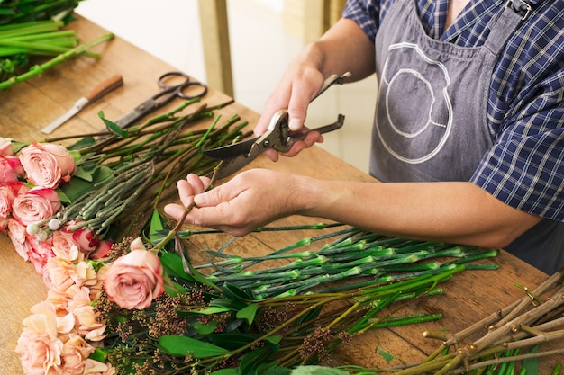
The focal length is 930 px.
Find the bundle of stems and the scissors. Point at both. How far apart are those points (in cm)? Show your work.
Bundle of stems: at (340, 262), depth ≈ 118.6 cm
Scissors: at (268, 138), depth ≈ 122.2 cm
Gap across the image ≈ 18.5 cm
Depth gap = 122.2 − 118.6 = 3.6 cm
Distance = √(gap across the image² + depth gap²) = √(18.5² + 3.6²) = 18.8 cm
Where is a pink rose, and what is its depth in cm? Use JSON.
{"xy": [134, 280], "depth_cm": 95.1}
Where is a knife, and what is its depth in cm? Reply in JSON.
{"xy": [86, 101], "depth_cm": 143.0}
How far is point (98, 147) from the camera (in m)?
1.289
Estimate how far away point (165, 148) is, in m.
1.306
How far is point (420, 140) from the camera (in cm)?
131.2
